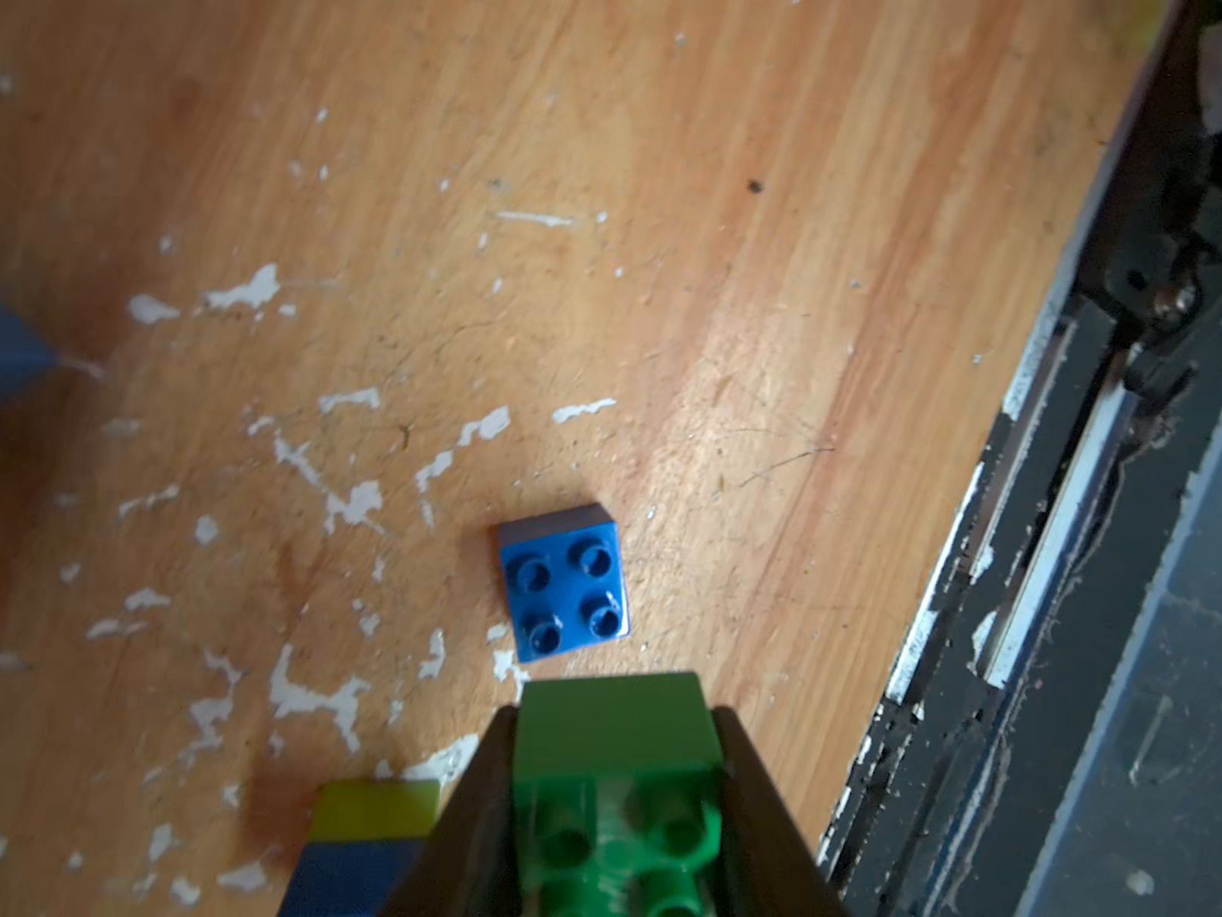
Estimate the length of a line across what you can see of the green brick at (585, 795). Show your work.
Real size: about 3.0 cm
Edges: (513, 795), (718, 795)
Size in pixels = 718 - 513 = 205 px
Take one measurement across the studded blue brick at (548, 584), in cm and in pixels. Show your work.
Real size: about 3.1 cm
Edges: (507, 592), (621, 572)
Size in pixels = sqrt((621 - 507)^2 + (592 - 572)^2) = 116 px
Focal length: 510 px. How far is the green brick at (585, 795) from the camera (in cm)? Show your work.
Depth = focal length * real size / size in pixels = 510 * 3.0 / 205 = 7.5 cm
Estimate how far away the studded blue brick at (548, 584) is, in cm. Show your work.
Depth = focal length * real size / size in pixels = 510 * 3.1 / 116 = 13.6 cm
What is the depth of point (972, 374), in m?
0.187
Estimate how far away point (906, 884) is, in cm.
21.3
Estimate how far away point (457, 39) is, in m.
0.130
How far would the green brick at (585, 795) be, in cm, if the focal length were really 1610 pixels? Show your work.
Depth = focal length * real size / size in pixels = 1610 * 3.0 / 205 = 23.6 cm
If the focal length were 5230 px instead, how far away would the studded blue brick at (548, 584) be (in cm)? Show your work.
Depth = focal length * real size / size in pixels = 5230 * 3.1 / 116 = 139.8 cm
